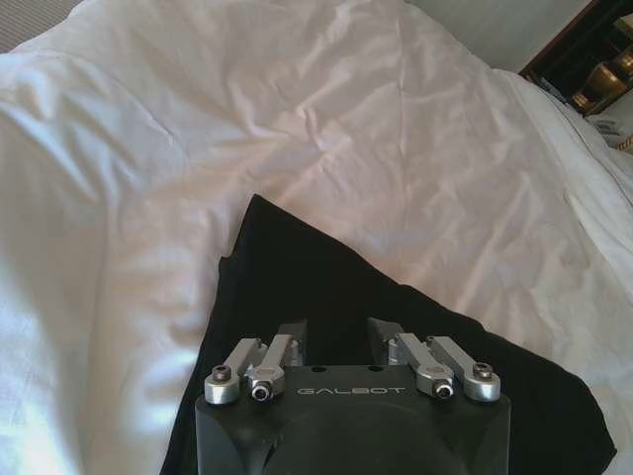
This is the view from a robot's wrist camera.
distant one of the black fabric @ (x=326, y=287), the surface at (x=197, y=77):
The surface at (x=197, y=77).
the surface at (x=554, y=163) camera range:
47.4in.
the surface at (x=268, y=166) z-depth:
17.8in.
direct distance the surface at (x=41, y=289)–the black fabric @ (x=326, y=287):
9.1in.
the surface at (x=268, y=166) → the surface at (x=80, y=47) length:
8.2in.
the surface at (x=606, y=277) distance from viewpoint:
33.9in.
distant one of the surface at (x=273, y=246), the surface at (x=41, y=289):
The surface at (x=273, y=246).
